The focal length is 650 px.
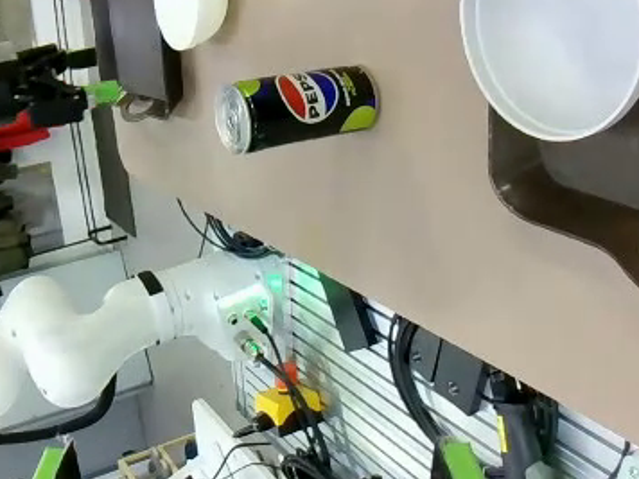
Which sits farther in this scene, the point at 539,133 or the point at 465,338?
the point at 465,338

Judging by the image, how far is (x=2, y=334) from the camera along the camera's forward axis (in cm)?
84.1

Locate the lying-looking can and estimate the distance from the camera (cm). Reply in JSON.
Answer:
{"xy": [297, 106], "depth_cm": 45.5}

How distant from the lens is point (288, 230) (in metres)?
0.661

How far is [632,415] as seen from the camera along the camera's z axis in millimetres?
361

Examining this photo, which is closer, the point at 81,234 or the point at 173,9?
the point at 173,9

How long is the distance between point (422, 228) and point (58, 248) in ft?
12.812

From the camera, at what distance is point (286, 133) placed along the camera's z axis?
460 mm

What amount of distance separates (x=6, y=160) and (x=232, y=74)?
11.226 ft

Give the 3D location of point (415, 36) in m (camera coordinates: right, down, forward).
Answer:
(0.070, -0.143, 0.443)

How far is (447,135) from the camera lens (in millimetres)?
446

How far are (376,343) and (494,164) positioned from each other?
491mm

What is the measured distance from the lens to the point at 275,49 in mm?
595

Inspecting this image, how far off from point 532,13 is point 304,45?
259 mm

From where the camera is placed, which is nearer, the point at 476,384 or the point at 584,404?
the point at 584,404

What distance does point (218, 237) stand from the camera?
3.408 ft

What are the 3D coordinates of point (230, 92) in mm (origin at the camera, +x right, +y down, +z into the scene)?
(-61, -105, 452)

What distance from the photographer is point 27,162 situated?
3.684 meters
